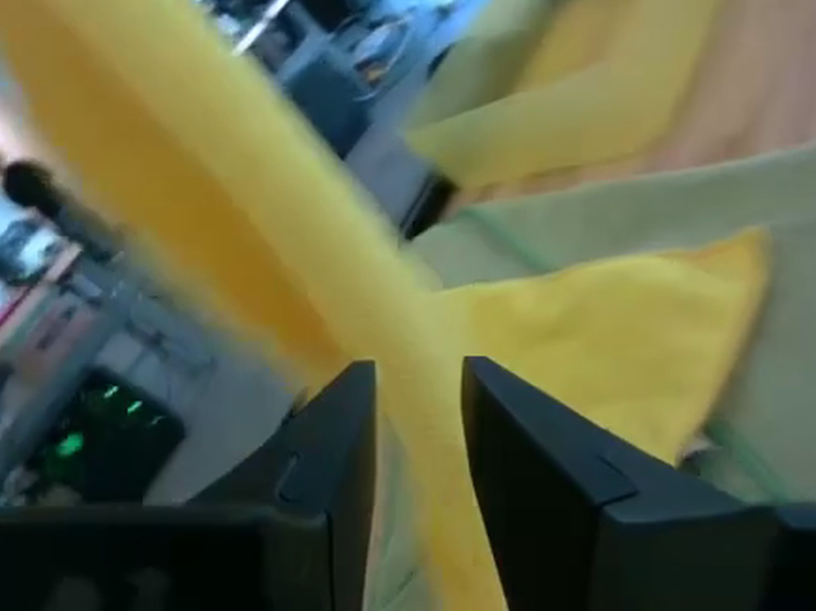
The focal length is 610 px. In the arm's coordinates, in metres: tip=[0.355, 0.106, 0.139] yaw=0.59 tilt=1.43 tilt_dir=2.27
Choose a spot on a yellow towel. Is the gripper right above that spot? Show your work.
Yellow towel: at (554, 94)
Going straight down, the gripper lands: below the image
Gap right in the image: about 0.073 m
Gap up in the image: about 0.269 m
Image right, in the arm's axes = (cos(yaw), sin(yaw)) = (cos(0.59), sin(0.59)) = (0.831, 0.556)
Image up, in the arm's axes = (-sin(yaw), cos(yaw)) = (-0.556, 0.831)
Move = gap right * image right + gap up * image up = 0.073 * (0.831, 0.556) + 0.269 * (-0.556, 0.831) = (-0.089, 0.264) m
Goal = tip + move = (0.355, 0.106) + (-0.089, 0.264) = (0.266, 0.370) m
Distance to move = sqrt((-0.089)^2 + 0.264^2) = 0.279 m
Lined up (within 0.02 m)? 0.279 >= 0.02, so no
